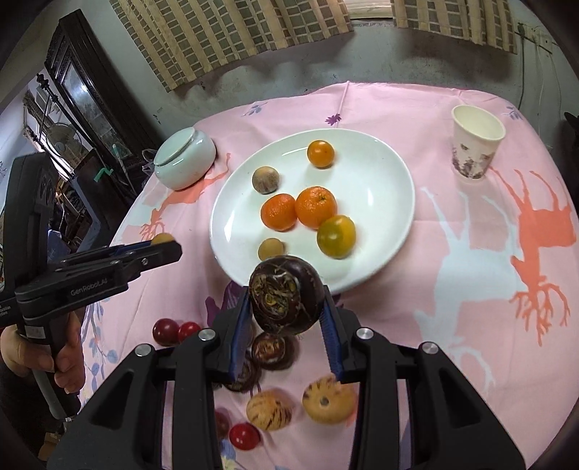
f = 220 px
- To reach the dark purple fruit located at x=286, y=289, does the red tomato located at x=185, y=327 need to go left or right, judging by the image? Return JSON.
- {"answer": "right"}
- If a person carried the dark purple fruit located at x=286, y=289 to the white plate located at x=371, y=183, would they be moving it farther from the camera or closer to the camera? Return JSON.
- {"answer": "farther"}
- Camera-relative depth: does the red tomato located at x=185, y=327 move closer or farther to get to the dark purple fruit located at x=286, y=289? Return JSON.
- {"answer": "closer"}
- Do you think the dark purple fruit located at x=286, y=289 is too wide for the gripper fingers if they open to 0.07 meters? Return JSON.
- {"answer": false}
